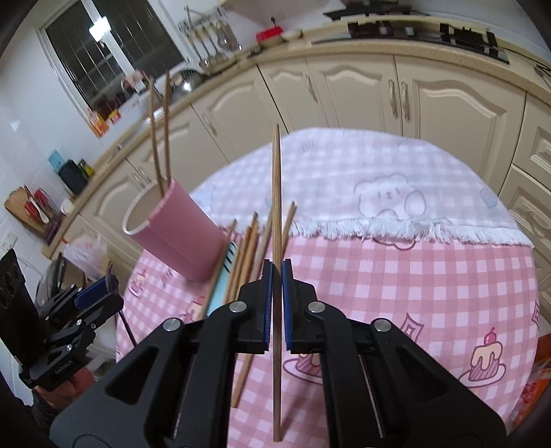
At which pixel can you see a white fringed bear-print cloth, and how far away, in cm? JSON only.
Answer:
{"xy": [361, 192], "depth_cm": 23.0}

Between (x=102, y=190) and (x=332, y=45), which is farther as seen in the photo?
(x=102, y=190)

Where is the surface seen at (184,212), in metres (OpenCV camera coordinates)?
(-0.094, 0.000, 0.199)

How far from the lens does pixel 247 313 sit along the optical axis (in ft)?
0.254

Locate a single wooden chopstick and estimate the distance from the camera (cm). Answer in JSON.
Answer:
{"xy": [277, 213], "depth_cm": 14.1}

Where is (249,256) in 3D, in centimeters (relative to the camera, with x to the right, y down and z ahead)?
(-3.1, 4.9, 23.1)

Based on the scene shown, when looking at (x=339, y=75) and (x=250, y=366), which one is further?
(x=339, y=75)

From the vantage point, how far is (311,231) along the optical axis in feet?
0.736

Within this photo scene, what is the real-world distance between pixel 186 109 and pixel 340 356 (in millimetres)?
1134

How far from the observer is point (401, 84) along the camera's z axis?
18.75 inches

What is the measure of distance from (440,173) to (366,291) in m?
0.167

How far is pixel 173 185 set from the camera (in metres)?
0.190

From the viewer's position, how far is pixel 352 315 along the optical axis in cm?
15.7

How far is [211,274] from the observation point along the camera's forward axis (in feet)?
0.796

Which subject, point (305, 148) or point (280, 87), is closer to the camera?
point (305, 148)

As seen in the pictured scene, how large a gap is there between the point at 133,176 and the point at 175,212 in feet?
3.211

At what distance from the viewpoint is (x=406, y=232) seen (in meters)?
0.176

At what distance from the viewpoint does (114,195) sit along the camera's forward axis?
2.877 feet

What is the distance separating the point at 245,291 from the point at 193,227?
0.140 meters
